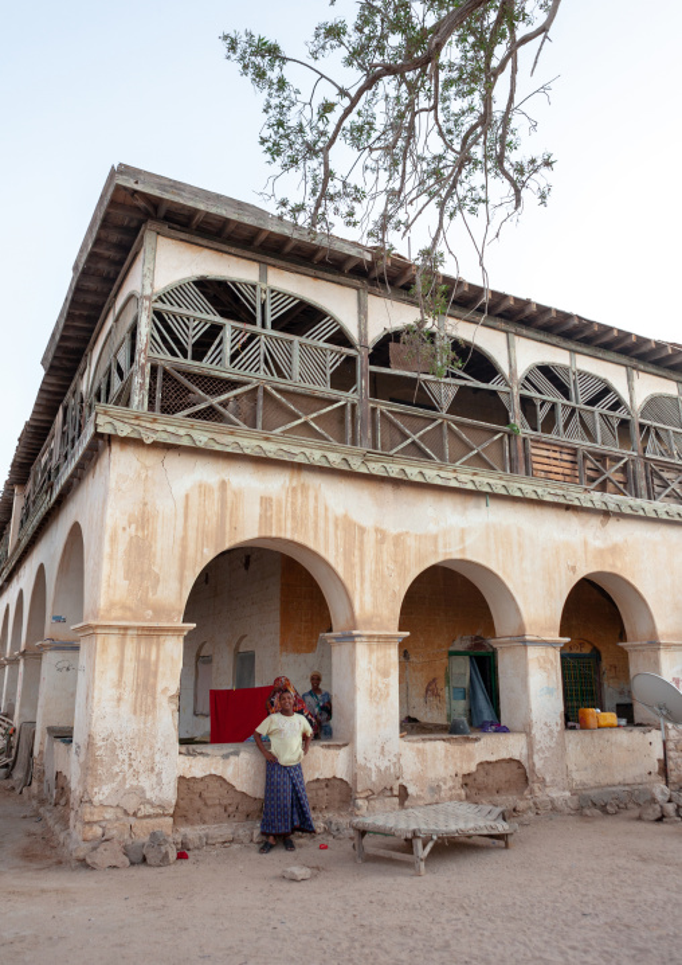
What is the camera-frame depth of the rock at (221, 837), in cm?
738.3
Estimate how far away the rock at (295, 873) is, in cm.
632.8
